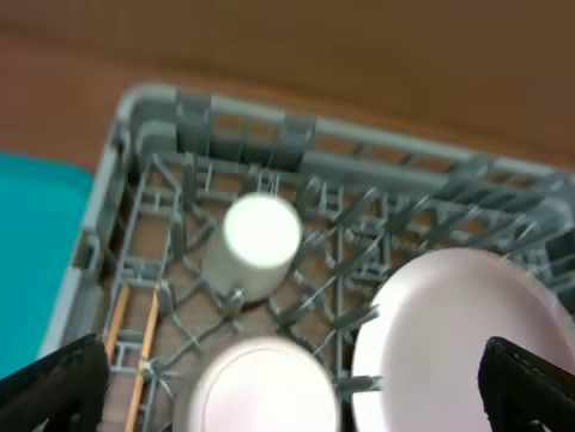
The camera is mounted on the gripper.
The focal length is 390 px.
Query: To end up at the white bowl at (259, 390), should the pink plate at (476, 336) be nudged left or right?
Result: Left
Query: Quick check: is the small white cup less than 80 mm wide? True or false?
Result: True
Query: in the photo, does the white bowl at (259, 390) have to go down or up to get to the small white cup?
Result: Up
